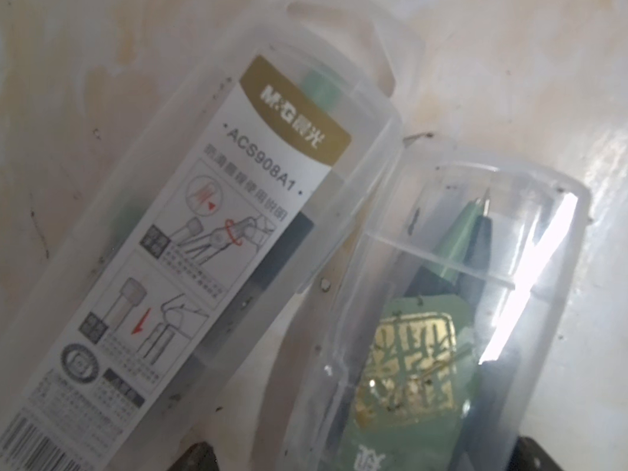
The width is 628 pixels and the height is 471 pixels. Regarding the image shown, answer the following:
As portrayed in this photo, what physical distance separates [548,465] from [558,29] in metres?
0.091

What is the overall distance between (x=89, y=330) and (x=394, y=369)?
64 millimetres

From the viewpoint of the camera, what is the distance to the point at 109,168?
106 millimetres

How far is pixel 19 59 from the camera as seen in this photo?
109 mm

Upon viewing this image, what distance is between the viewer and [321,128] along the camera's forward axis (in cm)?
7.9

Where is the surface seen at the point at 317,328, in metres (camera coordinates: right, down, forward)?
(0.002, 0.022, 0.100)

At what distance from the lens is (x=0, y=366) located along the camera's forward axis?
0.377ft

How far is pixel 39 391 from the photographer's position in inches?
3.63

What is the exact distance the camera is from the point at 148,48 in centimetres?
10.3

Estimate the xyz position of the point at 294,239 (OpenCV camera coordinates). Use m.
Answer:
(-0.003, 0.001, 0.082)

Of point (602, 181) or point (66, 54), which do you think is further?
point (66, 54)

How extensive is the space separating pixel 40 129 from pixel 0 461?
0.074 metres

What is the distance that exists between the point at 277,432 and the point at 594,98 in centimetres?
10.9

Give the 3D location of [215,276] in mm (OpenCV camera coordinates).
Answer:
(-20, 8, 84)

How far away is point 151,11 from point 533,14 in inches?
3.57

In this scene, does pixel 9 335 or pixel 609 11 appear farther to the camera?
pixel 9 335

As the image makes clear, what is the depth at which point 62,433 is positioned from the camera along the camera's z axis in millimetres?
91

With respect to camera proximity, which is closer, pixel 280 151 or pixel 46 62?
pixel 280 151

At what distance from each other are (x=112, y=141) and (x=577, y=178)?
11.4 centimetres

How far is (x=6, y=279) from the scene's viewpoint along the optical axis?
0.371 ft

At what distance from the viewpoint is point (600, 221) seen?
8.6 cm
